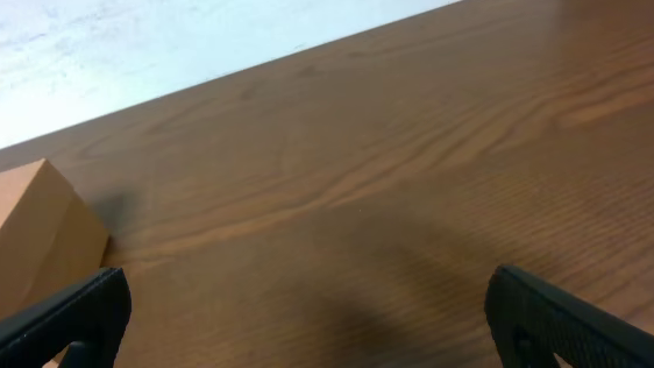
(1) Figure out whether the box seen at x=22, y=235 lies left or right of the hand. Tell me briefly.
Solution: The answer is left.
(2) How far forward of the tool tip is the box seen at x=22, y=235, along the tool axis? [cm] Tell me briefly.
Solution: About 14.4 cm.
